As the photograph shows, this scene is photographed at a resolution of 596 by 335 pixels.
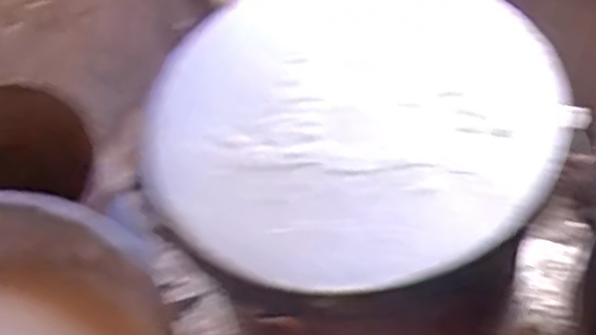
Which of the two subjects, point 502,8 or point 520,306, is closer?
point 502,8

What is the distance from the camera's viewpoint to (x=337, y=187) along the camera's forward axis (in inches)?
26.56

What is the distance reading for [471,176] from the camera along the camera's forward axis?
0.655 metres

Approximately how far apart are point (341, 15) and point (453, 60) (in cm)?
12.6

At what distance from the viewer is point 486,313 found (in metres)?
0.873

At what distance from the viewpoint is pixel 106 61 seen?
171.5 centimetres

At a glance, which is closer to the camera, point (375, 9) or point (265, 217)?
point (265, 217)

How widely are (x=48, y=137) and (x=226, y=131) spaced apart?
89.5 cm

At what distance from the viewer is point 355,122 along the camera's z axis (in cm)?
71.4

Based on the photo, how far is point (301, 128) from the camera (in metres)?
0.714

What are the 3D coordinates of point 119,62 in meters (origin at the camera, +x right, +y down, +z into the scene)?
(-0.377, -0.224, 1.749)

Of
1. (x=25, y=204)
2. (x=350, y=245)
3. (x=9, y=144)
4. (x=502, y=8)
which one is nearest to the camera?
(x=350, y=245)

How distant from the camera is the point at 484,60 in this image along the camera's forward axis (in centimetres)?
73.4

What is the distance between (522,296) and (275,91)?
46.3 cm

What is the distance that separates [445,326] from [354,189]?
0.269 meters

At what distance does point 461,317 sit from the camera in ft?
2.815

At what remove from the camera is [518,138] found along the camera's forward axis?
2.211ft

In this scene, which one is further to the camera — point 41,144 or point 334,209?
point 41,144

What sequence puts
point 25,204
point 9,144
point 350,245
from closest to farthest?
point 350,245 < point 25,204 < point 9,144

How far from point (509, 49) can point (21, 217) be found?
0.584 m

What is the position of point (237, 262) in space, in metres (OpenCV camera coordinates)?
(-0.048, 0.079, 0.651)

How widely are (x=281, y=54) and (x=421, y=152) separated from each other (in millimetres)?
171

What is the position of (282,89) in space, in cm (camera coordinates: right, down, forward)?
(-1.2, -7.2, 73.4)
